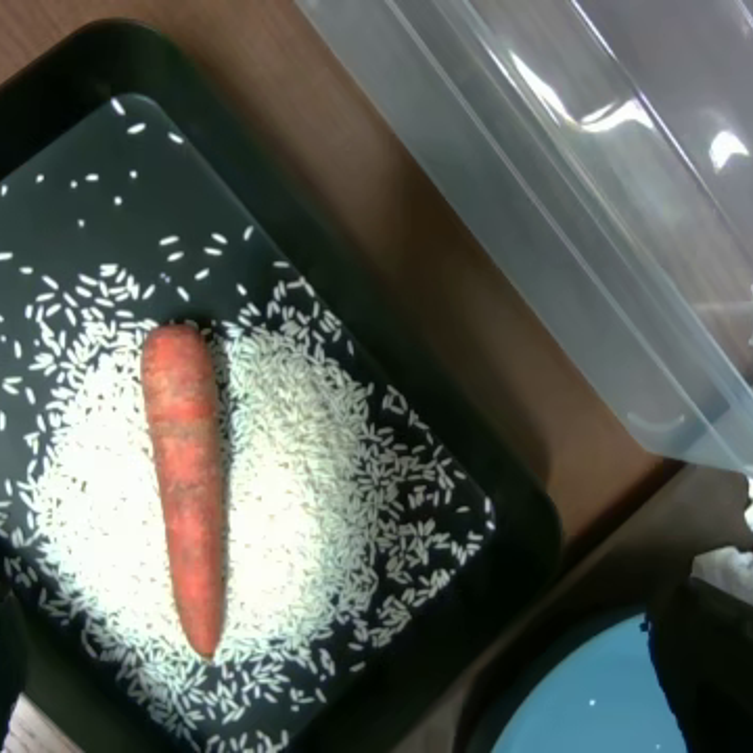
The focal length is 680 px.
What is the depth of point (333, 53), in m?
0.29
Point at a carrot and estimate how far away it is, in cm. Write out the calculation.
Location: (176, 364)
Edge pixels: (172, 325), (209, 657)
Size in the image = √((209 − 172)² + (657 − 325)²) = 334 px
Physical size ≈ 13.1 cm
Distance from the camera = focal length × physical size / size in the image = 680 × 13.1 / 334 = 26.7 cm
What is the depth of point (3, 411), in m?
0.26
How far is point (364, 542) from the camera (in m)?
0.29
